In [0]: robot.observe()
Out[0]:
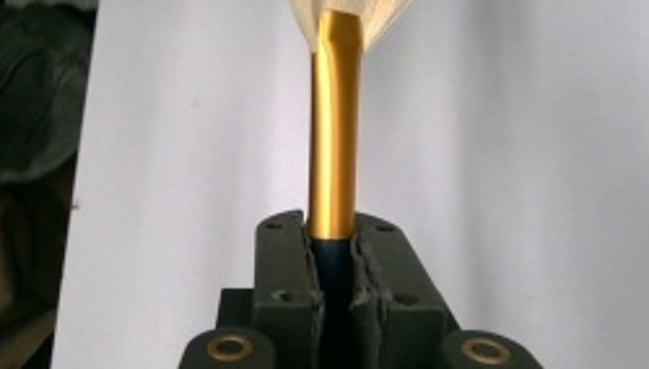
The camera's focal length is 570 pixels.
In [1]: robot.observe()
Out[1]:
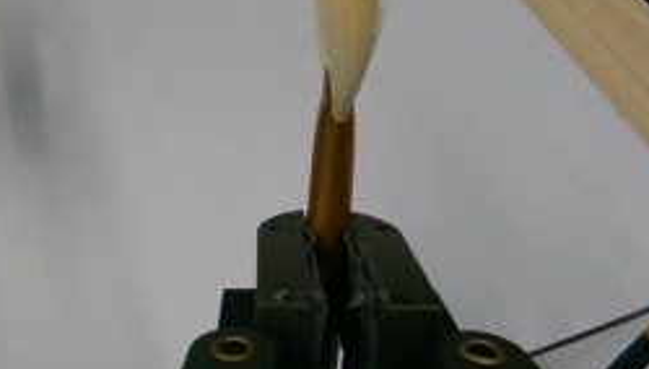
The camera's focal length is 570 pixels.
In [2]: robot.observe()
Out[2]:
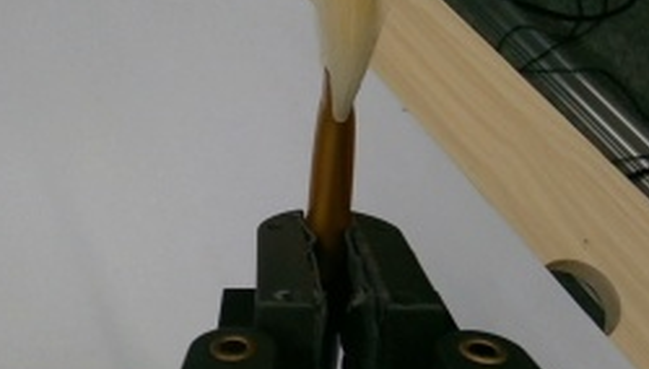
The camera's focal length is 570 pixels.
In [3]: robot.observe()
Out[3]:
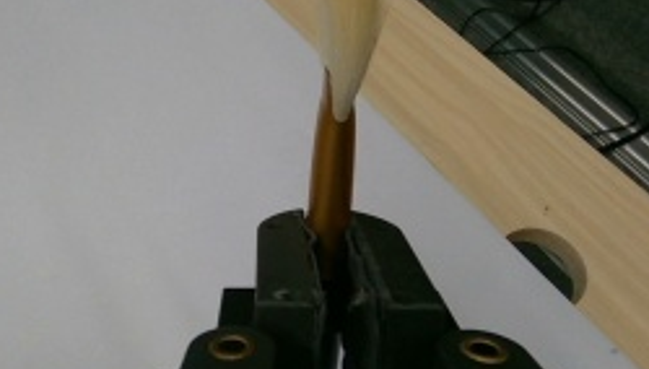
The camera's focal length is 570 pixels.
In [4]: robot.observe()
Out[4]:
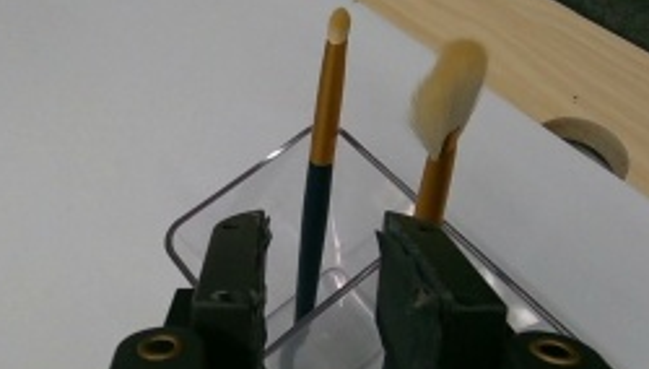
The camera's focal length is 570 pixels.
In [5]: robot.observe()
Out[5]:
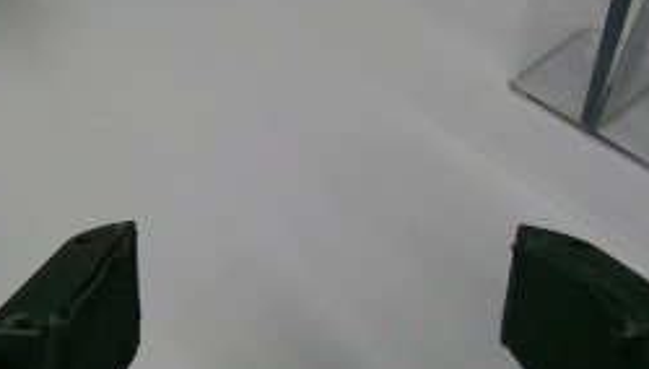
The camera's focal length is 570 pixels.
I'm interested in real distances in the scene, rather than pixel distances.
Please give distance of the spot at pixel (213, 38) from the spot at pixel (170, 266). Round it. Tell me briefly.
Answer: Around 14 centimetres.
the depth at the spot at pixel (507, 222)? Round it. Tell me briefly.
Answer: Around 21 centimetres.
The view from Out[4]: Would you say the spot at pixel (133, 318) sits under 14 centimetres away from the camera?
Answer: No
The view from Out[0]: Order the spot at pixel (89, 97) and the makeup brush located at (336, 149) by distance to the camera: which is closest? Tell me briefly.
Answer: Pretty sure it's the makeup brush located at (336, 149).
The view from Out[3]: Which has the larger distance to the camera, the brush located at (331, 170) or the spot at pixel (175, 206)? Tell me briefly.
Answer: The spot at pixel (175, 206) is further.
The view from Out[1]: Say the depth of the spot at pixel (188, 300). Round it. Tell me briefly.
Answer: Estimated at 29 centimetres.
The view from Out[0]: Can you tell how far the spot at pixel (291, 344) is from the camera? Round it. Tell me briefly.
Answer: Depth: 8 centimetres.
